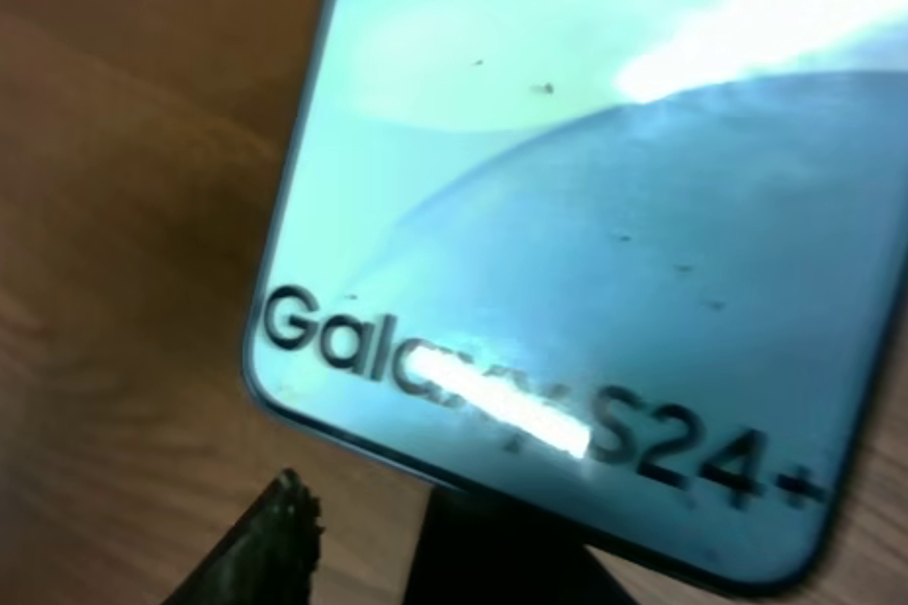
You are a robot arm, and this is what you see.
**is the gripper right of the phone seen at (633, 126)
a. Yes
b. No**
b

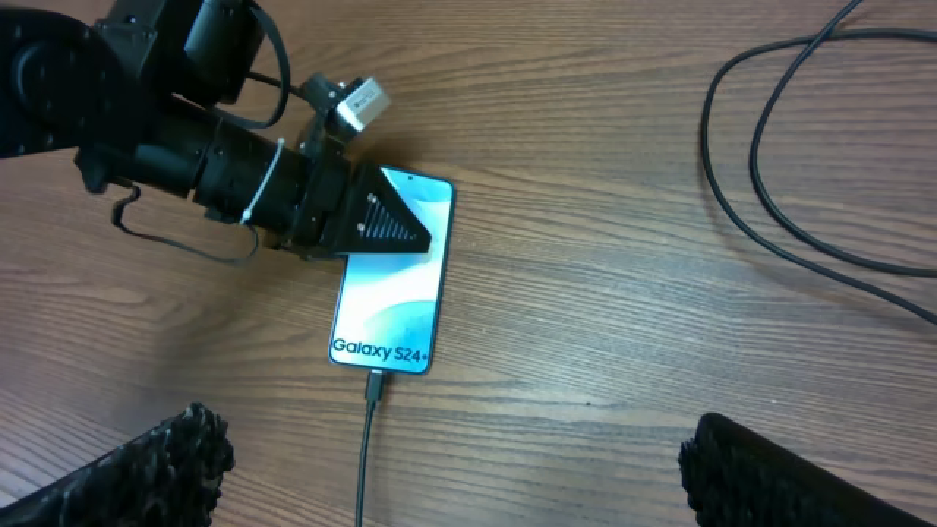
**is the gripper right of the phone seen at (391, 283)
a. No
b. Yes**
b

